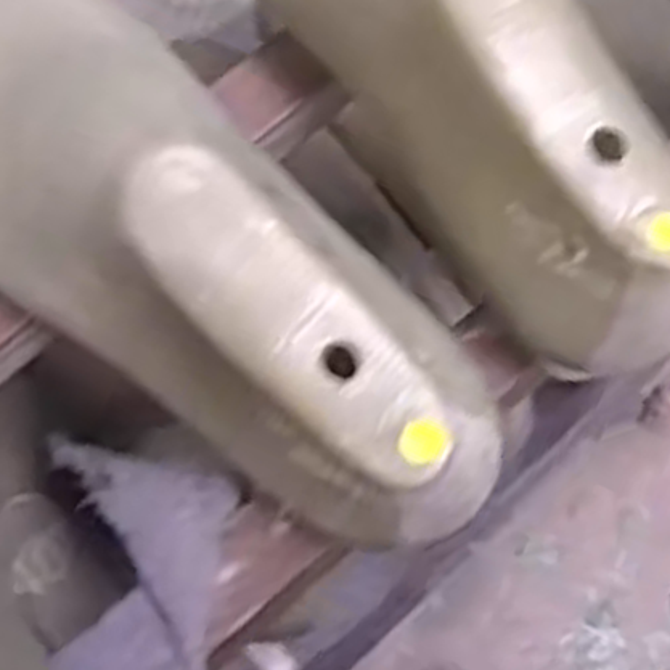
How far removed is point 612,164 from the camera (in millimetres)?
306

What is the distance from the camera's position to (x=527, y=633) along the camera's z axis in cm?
139.4

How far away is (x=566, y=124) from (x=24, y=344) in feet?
0.619

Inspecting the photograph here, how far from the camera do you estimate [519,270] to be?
0.340 meters

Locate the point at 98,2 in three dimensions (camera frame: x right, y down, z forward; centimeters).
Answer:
(-6.9, -9.8, 36.3)

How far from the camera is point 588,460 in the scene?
54.63 inches

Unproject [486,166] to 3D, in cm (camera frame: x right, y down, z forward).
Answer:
(4.0, -4.5, 33.1)

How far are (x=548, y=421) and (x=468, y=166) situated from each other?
0.267m

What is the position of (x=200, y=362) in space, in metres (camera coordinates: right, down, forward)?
(-0.035, 0.007, 0.324)

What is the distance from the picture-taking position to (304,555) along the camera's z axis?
1.206 ft

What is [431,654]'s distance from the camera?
1.395 metres

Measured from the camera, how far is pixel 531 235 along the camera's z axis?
0.329 metres

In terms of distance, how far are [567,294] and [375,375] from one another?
6.8 centimetres

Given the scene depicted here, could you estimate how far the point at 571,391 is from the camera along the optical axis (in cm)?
58.4

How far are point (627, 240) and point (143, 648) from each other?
0.178 meters

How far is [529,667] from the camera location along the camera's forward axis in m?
1.392
